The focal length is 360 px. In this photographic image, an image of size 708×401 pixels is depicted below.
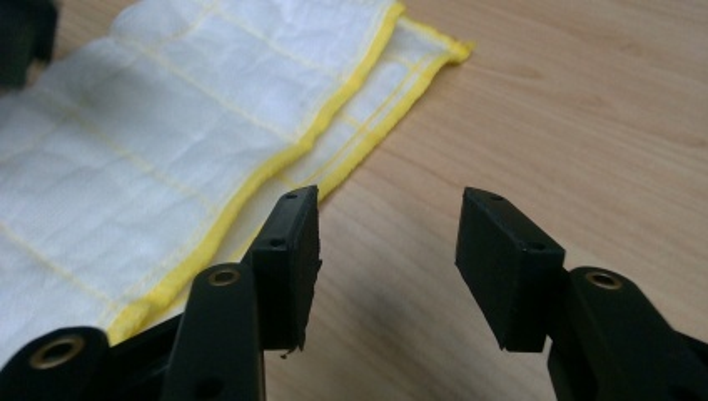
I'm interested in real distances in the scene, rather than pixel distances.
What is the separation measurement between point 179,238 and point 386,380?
9.1cm

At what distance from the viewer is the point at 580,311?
0.198 feet

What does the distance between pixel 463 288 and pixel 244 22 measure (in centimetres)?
19.2

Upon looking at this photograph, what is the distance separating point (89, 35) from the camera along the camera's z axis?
20.4 centimetres

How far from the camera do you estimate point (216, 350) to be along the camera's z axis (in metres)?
0.05

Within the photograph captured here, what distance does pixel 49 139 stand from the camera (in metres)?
0.16

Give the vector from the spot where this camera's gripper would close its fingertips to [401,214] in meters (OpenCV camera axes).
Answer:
(0.011, -0.001, 0.038)

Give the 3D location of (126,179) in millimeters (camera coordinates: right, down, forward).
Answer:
(-96, -9, 152)

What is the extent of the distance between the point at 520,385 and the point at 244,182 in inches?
4.92

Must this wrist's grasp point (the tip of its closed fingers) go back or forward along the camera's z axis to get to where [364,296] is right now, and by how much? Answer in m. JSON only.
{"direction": "forward", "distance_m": 0.019}

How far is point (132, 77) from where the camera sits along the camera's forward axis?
0.608ft

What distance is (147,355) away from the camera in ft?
0.21

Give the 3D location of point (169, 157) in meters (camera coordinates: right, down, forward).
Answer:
(-0.081, -0.018, 0.158)

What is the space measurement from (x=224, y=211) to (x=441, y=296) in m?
0.09

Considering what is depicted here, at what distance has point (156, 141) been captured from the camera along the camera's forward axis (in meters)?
0.16

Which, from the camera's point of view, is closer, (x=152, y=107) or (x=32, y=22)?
(x=32, y=22)

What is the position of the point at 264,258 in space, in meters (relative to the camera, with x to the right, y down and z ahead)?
(-0.017, 0.011, 0.071)

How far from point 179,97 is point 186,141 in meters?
0.03

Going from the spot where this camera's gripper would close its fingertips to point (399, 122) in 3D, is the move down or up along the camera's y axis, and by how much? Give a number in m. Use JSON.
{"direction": "up", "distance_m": 0.044}

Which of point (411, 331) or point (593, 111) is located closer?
point (411, 331)

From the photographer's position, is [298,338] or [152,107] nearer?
[298,338]

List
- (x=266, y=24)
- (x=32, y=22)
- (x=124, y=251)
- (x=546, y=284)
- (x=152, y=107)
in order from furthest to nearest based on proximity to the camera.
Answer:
(x=266, y=24)
(x=152, y=107)
(x=124, y=251)
(x=32, y=22)
(x=546, y=284)

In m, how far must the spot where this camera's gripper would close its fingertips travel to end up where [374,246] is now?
0.03

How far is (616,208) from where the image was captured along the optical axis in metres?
0.16

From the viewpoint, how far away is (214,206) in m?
0.15

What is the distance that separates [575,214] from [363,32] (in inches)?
5.72

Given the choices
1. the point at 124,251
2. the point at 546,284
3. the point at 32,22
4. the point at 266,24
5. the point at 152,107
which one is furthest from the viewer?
the point at 266,24
